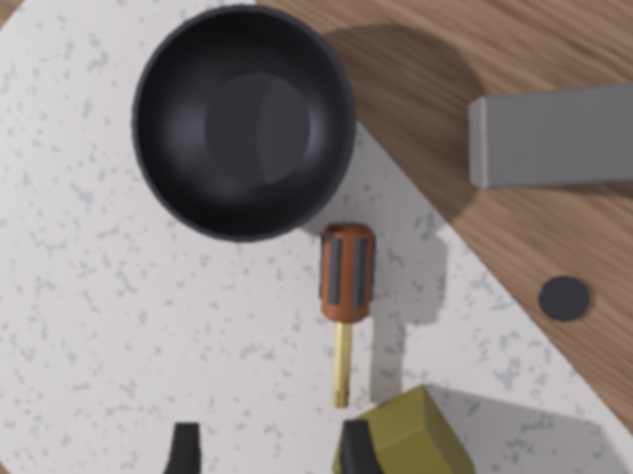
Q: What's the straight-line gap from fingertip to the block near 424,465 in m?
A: I estimate 0.145 m.
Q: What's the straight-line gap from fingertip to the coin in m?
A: I estimate 0.198 m.
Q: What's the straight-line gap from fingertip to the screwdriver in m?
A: I estimate 0.145 m.
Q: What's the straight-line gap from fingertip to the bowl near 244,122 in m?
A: I estimate 0.193 m.
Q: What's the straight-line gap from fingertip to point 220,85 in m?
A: I estimate 0.205 m.
